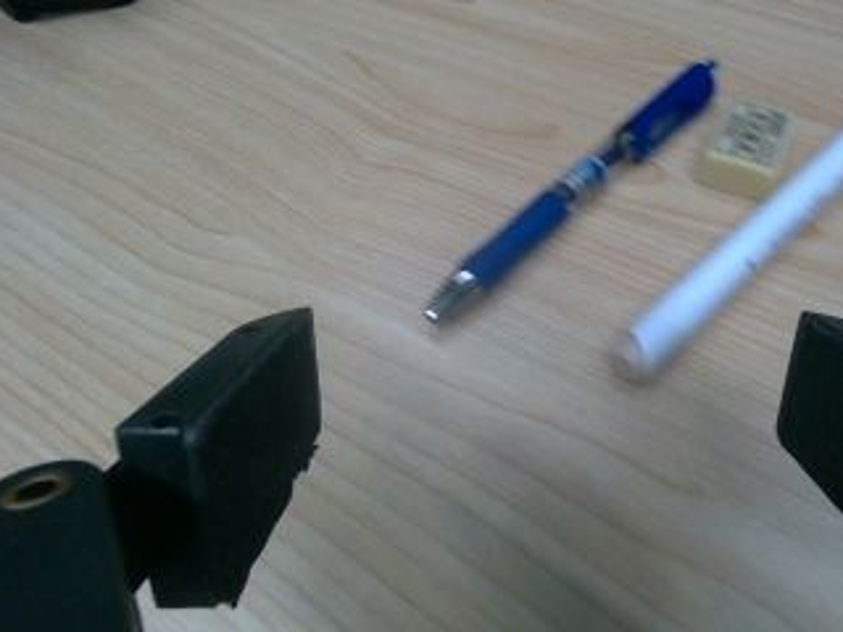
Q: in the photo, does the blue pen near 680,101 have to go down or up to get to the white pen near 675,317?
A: down
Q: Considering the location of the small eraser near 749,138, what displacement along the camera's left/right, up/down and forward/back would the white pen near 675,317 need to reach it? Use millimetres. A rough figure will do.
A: right 34 mm, then up 57 mm, then forward 33 mm
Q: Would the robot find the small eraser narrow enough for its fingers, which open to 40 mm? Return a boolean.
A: true
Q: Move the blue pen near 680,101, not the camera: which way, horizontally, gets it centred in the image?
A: left
